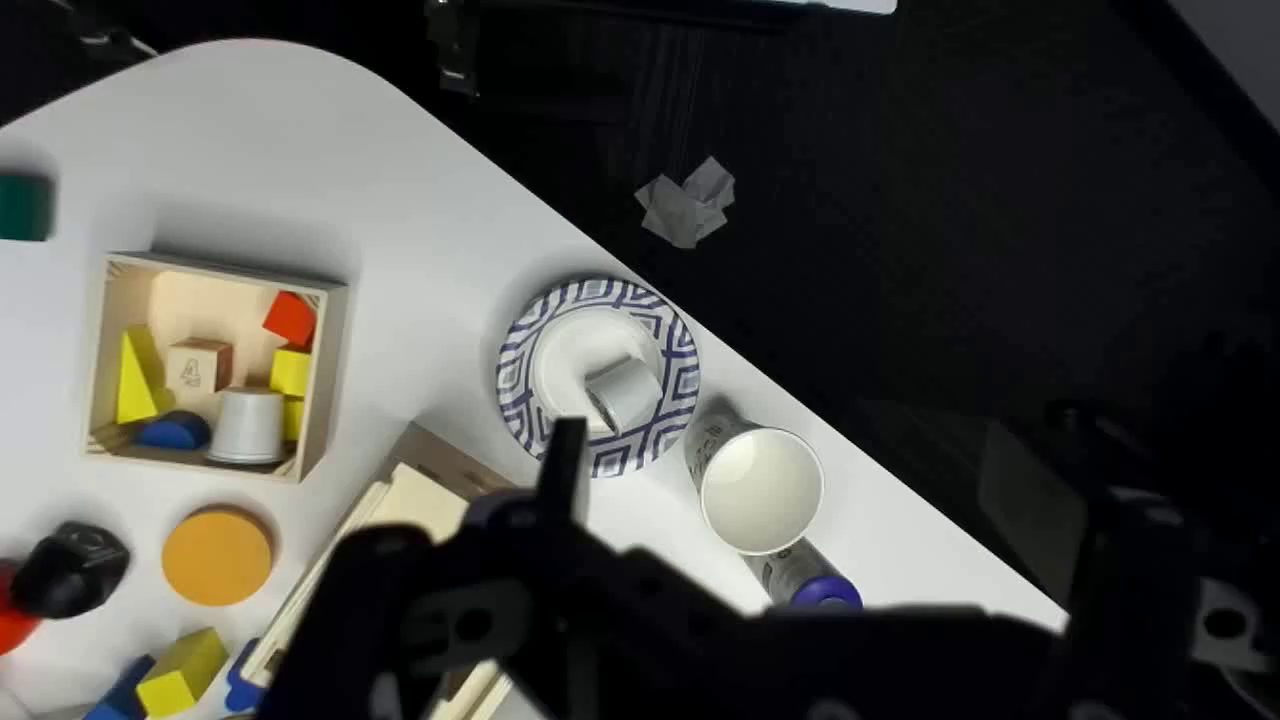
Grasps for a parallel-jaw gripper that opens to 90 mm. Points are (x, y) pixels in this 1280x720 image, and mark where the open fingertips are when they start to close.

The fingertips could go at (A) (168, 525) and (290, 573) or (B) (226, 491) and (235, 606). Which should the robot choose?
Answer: B

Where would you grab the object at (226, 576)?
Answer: [[155, 555], [277, 510]]

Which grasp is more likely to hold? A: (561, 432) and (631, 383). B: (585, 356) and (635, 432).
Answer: B

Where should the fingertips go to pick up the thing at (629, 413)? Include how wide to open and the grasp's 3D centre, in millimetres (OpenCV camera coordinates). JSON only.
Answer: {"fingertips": [[588, 422], [652, 354]], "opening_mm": 71, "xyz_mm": [-19, 20, 552]}

